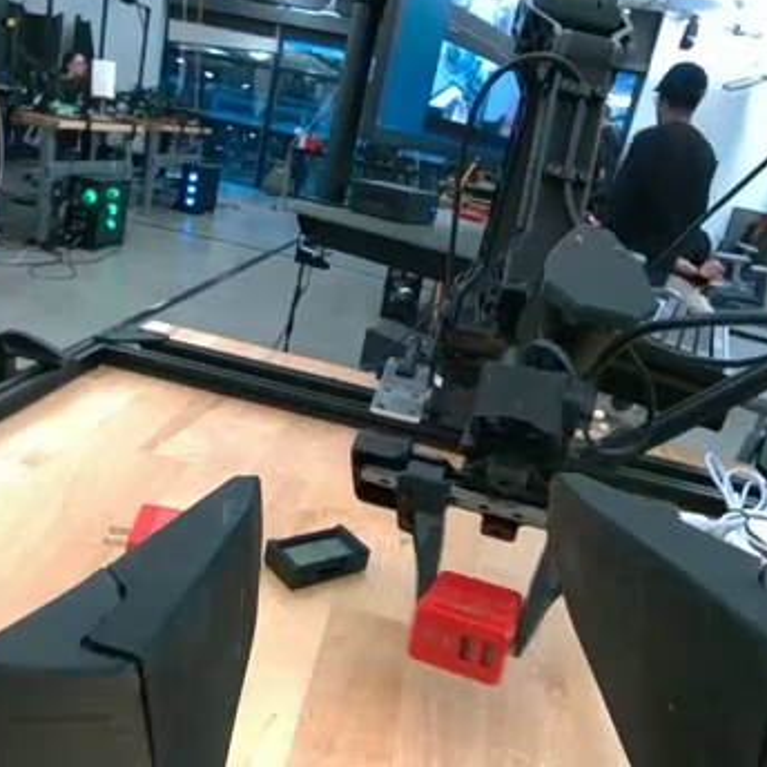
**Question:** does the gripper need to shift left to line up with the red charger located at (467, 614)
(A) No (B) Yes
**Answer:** (A)

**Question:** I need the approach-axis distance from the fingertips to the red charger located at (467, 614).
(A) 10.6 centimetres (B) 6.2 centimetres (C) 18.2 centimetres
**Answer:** (C)

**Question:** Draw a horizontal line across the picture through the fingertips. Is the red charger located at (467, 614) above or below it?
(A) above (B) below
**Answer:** (B)

